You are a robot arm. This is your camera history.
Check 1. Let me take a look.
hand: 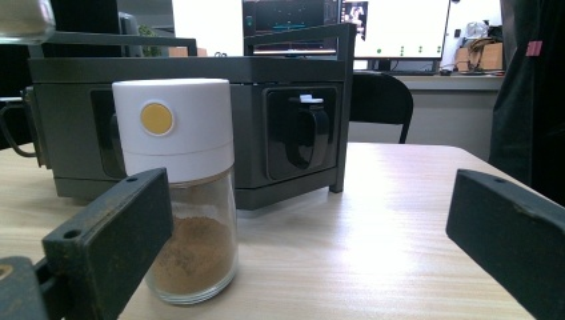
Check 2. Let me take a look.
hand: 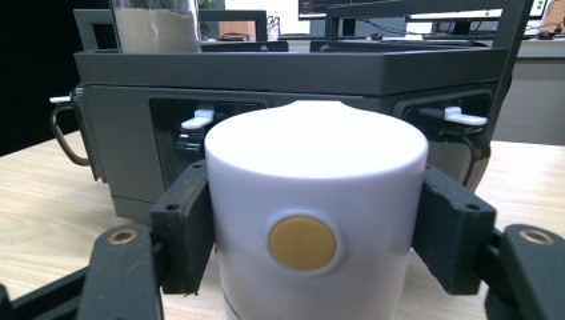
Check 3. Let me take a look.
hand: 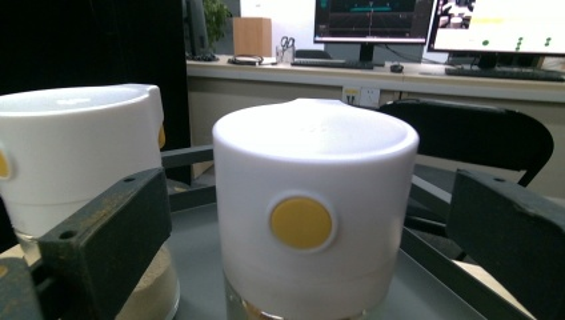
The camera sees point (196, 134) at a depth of 181 centimeters.
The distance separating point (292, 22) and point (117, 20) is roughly 261 centimeters.
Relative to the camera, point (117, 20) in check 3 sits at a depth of 126 centimeters.
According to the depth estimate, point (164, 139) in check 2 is 24 centimeters from the camera.
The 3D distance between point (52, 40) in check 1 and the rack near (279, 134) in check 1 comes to 31 centimeters.
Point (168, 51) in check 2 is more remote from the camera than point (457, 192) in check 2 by 17 centimeters.
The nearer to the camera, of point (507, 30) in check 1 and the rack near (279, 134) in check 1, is the rack near (279, 134) in check 1.
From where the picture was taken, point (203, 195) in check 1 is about 18 centimeters away.
